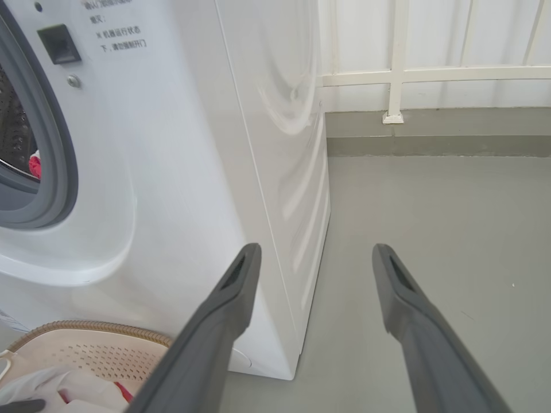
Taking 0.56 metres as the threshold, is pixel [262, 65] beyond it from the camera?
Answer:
No.
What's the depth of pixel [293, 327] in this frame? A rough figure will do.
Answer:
About 0.39 metres.
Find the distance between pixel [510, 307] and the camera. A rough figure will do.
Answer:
About 0.46 metres.
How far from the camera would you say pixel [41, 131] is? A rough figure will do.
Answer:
About 0.25 metres.
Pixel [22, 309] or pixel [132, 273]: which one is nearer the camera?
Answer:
Pixel [132, 273].
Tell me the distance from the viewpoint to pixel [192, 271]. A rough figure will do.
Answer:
About 0.29 metres.
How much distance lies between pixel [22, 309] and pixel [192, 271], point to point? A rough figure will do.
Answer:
About 0.42 metres.
